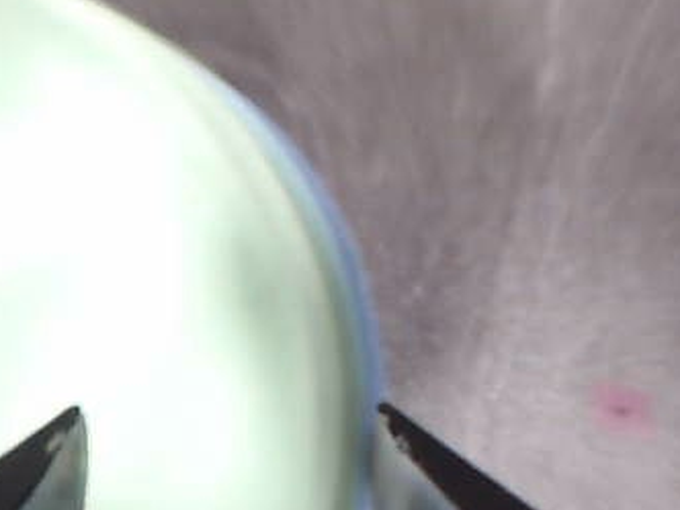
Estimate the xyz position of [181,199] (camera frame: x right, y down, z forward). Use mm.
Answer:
(-34, -12, 197)

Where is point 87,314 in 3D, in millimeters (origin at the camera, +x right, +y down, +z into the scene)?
(-57, 14, 204)

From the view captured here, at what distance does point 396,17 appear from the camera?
212mm

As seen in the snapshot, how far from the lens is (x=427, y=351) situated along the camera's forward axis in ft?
0.687

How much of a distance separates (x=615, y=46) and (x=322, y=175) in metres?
0.067

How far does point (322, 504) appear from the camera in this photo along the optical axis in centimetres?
15.4

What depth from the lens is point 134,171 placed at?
0.197m

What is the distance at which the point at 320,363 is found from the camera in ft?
0.539

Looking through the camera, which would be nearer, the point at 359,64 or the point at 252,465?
the point at 252,465

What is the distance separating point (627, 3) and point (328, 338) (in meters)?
0.099

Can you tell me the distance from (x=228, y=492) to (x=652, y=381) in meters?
0.091

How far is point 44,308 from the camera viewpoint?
20.5 cm

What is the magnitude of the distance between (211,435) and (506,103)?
0.096m

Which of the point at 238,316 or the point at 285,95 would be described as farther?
the point at 285,95

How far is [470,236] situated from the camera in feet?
0.683

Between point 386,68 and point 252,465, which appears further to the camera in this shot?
point 386,68

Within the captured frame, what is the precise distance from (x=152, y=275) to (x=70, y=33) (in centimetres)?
5.5

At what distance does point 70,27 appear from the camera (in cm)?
17.8

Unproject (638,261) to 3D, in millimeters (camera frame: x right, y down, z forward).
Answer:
(61, 1, 202)

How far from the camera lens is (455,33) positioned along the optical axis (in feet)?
0.688

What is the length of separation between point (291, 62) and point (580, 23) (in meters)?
0.063
